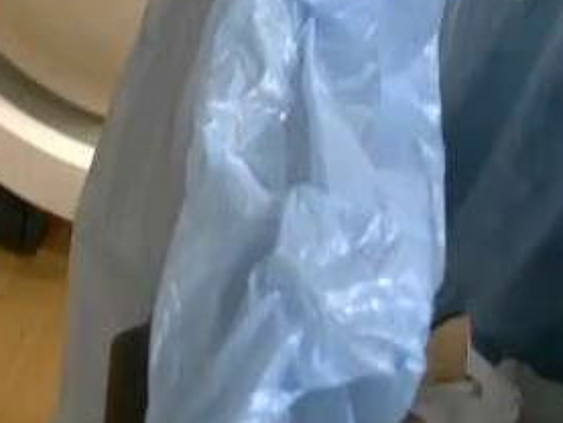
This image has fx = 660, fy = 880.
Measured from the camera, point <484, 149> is 22.3 cm away.
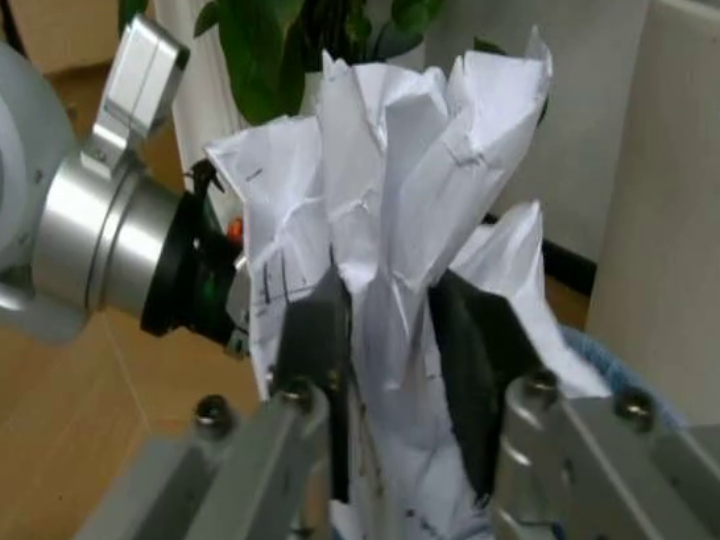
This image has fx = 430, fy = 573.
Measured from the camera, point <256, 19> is 57.6 cm away.
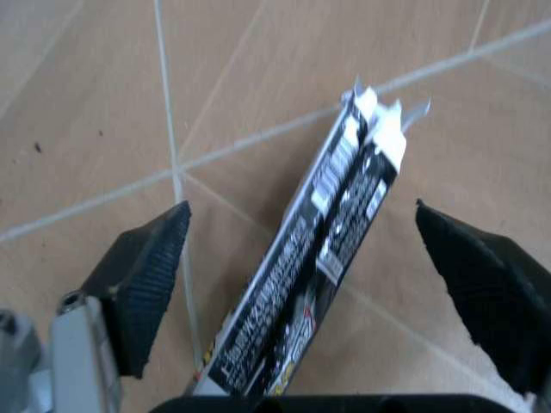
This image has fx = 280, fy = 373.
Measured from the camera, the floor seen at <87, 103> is 21.7 cm away.
